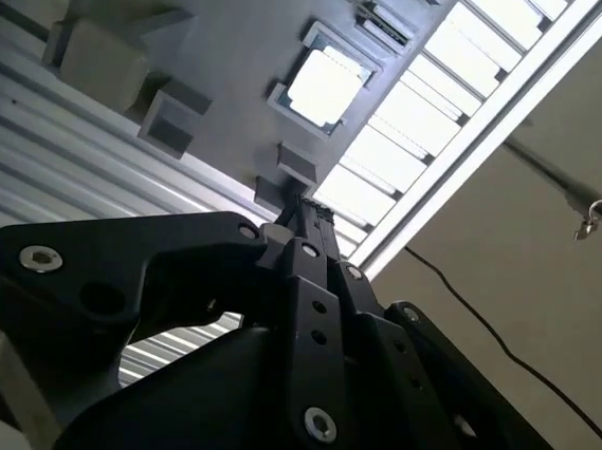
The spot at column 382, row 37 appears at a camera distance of 27 cm.
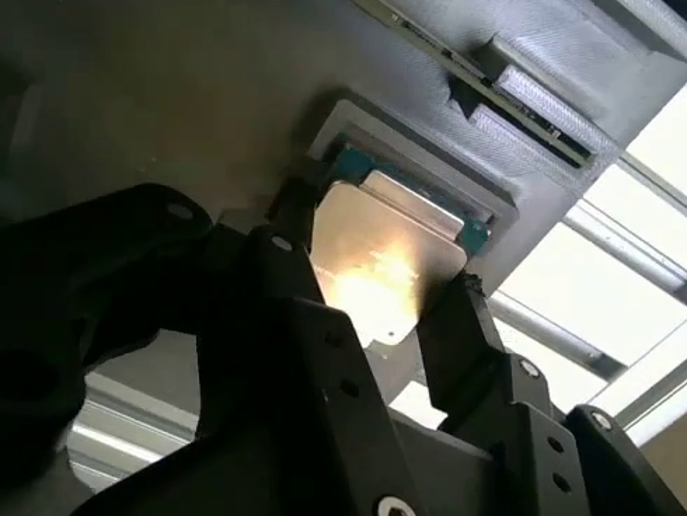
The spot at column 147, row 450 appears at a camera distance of 23 cm.
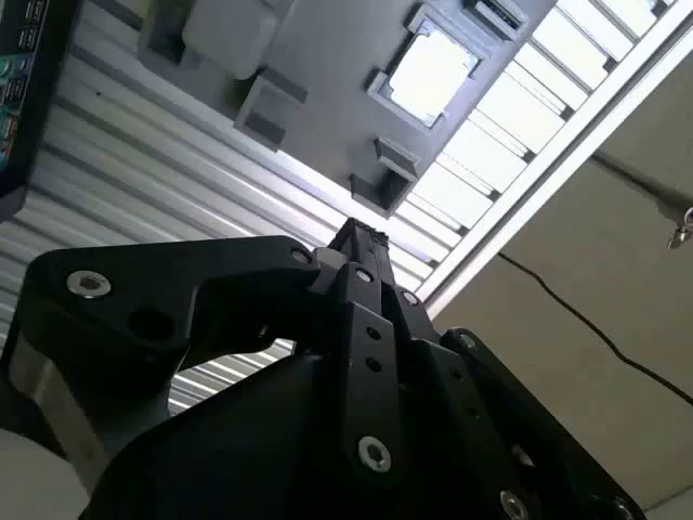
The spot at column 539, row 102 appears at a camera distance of 32 cm.
